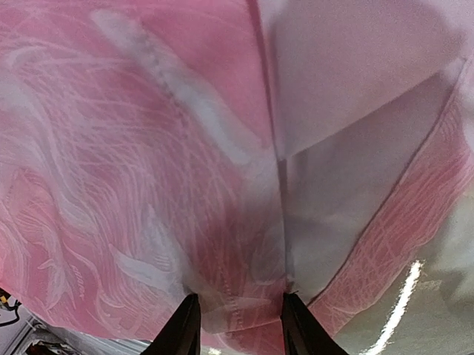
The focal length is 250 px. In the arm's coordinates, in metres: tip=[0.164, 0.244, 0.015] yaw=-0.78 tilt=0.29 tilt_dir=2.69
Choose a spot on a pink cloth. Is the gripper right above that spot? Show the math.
Pink cloth: at (147, 194)
Where the gripper would land: (241, 304)
Offset right in the picture ≈ -0.030 m
Offset up in the picture ≈ 0.049 m
Picture right, in the arm's axes = (cos(yaw), sin(yaw)) = (cos(-0.78), sin(-0.78)) = (0.711, -0.703)
Picture up, in the arm's axes = (-sin(yaw), cos(yaw)) = (0.703, 0.711)
Move = offset right × picture right + offset up × picture up = -0.030 × (0.711, -0.703) + 0.049 × (0.703, 0.711) = (0.013, 0.056) m
Target = tip + move = (0.164, 0.244) + (0.013, 0.056) = (0.177, 0.300) m
Distance to move = √(0.013² + 0.056²) = 0.057 m
Lined up (within 0.02 m)? 0.057 ≥ 0.02, so no
